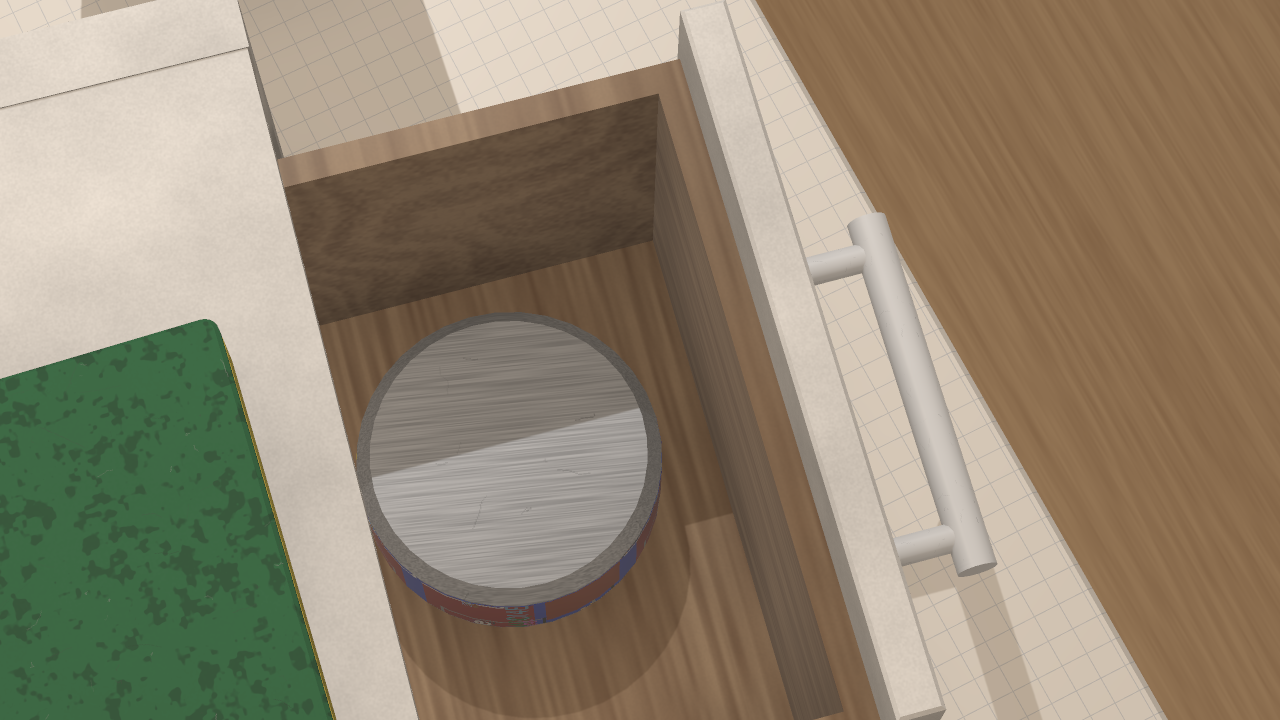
Along the viewing direction, how far away is the can at (x=510, y=469) in mm?
Answer:
793 mm
Depth check: is the spot at pixel (x=52, y=382) in front of the spot at pixel (x=718, y=578) from the camera's point of view?
Answer:
yes
Not the pixel distance, the real one: how far is the can at (x=510, y=469) from the spot at pixel (x=684, y=374) in mm?
Answer:
72 mm
Estimate the distance between the camera and the spot at pixel (x=79, y=486). (in mm)
Answer:
636 mm
The spot at pixel (x=92, y=561) vs the spot at pixel (x=684, y=374), which is nearer the lens?
Answer:
the spot at pixel (x=92, y=561)
